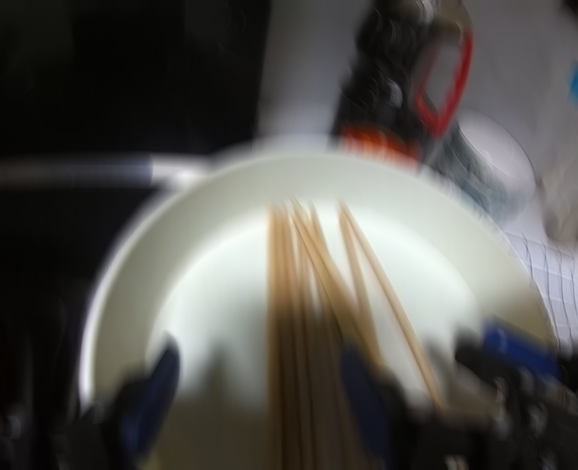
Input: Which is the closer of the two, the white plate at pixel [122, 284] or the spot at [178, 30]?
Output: white plate at pixel [122, 284]
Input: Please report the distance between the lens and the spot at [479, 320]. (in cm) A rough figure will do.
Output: 21
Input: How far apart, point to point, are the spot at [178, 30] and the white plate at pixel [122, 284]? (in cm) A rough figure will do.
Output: 19
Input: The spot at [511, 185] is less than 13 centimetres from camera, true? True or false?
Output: False.
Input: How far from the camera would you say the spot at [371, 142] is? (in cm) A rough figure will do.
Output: 24
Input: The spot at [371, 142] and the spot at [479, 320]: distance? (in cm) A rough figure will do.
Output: 17
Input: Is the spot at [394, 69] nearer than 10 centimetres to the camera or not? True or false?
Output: False.
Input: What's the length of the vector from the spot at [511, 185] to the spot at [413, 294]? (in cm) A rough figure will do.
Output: 16
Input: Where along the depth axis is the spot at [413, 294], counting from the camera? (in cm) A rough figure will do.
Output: 22
